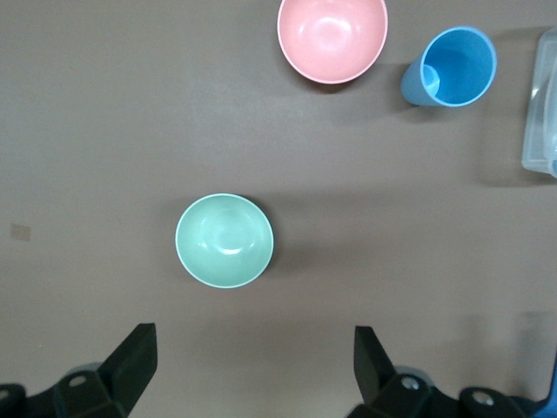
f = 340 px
- Along the tool's pointing axis, how far past the tip is the bowl seen at column 223, row 231?
Options: 6.7in | 13.8in | 3.3in
- 13.8in
- Do we move right or left to line up with the bowl seen at column 223, row 231?
Options: right | left
- left
